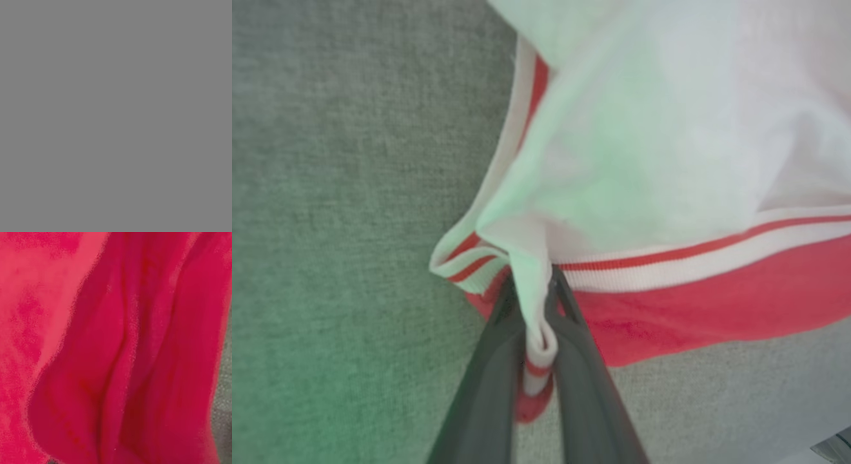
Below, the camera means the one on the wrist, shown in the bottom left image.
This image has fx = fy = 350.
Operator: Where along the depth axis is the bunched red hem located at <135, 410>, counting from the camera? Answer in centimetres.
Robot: 9.2
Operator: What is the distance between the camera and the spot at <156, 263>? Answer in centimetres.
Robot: 9.2
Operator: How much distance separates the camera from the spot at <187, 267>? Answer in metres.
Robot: 0.091
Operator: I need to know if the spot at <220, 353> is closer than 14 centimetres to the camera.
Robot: yes
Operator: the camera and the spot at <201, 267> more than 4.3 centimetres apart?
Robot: yes
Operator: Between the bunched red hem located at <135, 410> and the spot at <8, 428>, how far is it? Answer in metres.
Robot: 0.041
